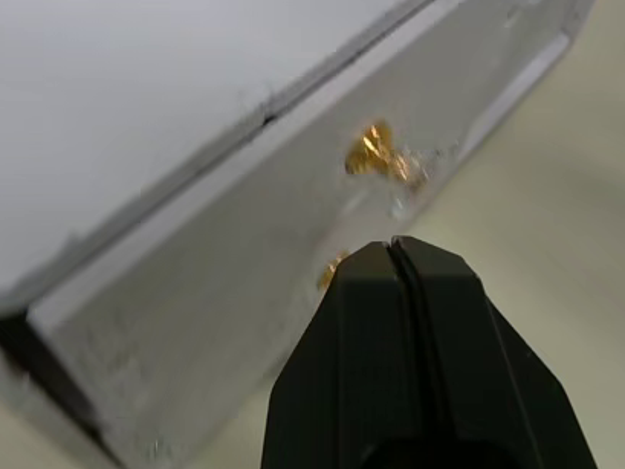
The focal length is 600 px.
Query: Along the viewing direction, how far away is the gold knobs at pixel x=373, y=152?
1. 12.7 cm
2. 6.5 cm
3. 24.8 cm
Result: 1.
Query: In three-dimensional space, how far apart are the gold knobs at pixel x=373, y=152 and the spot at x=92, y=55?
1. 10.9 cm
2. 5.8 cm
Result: 2.
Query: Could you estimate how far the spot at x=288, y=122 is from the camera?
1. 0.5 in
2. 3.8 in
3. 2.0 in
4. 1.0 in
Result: 2.
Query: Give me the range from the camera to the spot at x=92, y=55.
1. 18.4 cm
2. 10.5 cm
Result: 2.
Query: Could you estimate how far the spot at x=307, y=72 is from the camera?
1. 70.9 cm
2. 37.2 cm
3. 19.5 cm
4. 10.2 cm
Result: 4.
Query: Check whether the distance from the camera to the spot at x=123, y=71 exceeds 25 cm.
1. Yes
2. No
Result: 2.
